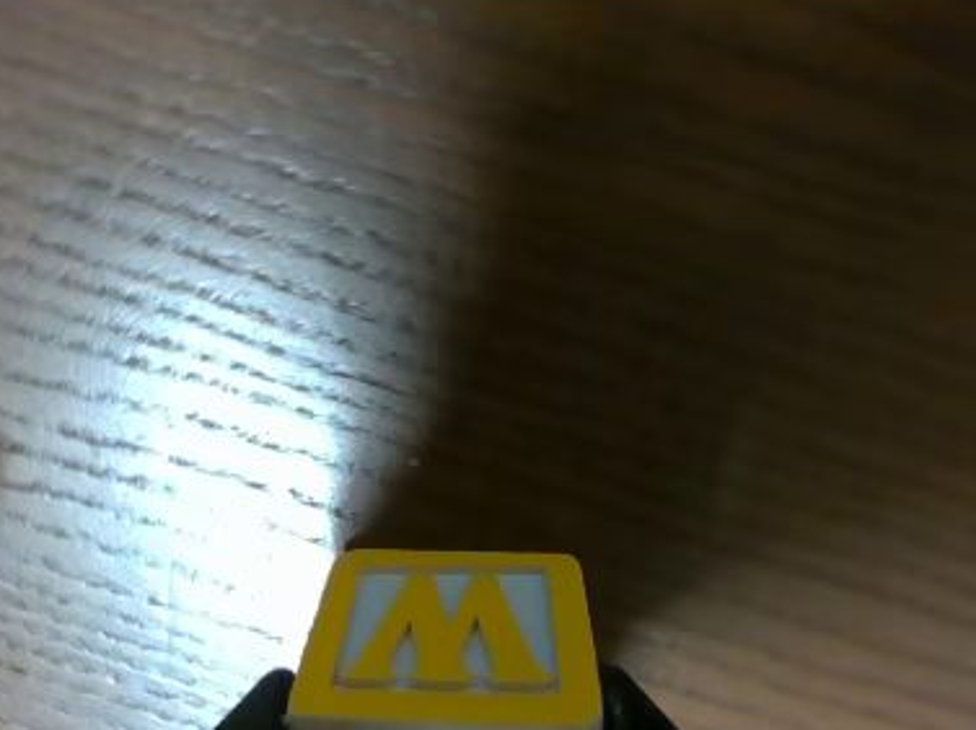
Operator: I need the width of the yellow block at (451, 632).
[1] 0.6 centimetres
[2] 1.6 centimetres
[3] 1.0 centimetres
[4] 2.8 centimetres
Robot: 4
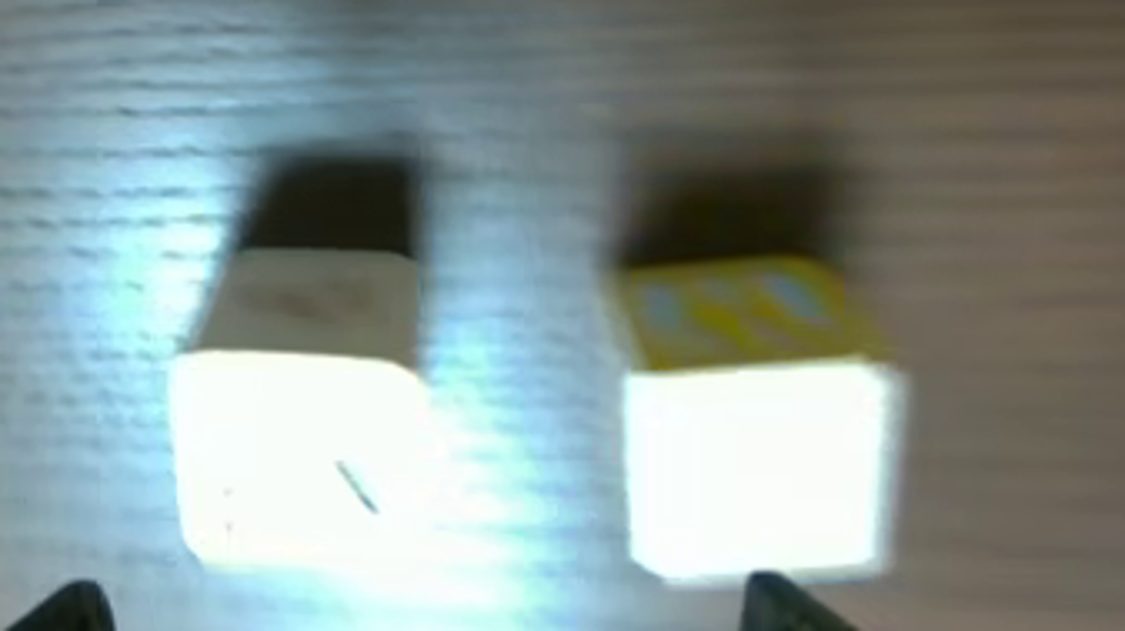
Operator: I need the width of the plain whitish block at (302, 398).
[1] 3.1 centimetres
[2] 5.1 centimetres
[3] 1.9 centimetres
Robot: 1
